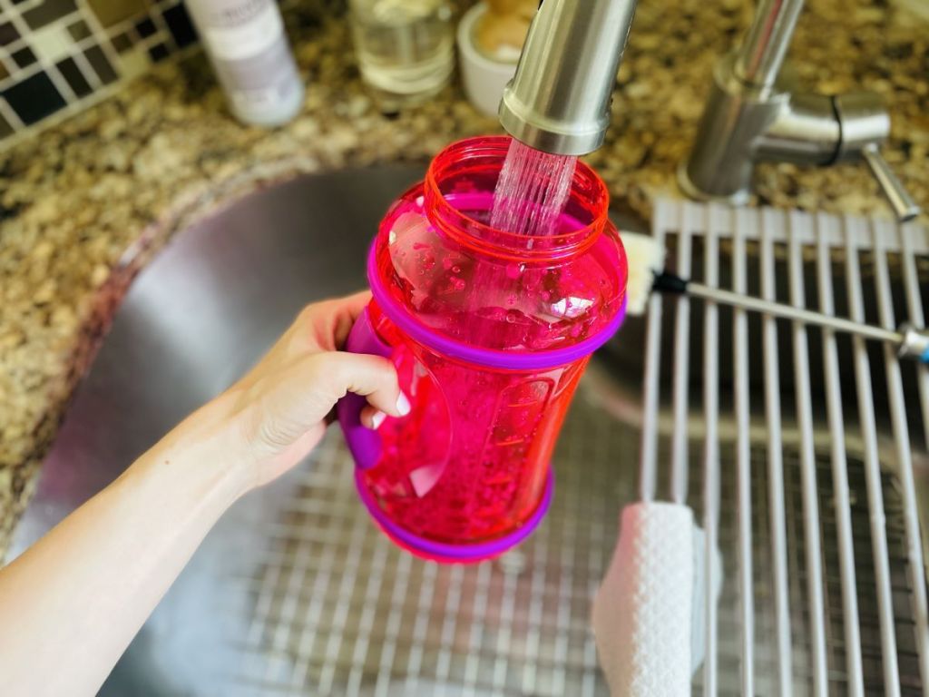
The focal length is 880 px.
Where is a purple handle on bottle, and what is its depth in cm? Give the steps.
Location: (356, 402)
Endpoints: (357, 467), (365, 308)
Apparent size = √((365 - 357)² + (467 - 308)²) = 159 px
Actual size ≈ 9.5 cm
Depth = focal length × actual size / apparent size = 880 × 9.5 / 159 = 52.6 cm
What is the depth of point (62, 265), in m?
0.683
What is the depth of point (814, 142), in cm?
64.3
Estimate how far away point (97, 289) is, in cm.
67.2
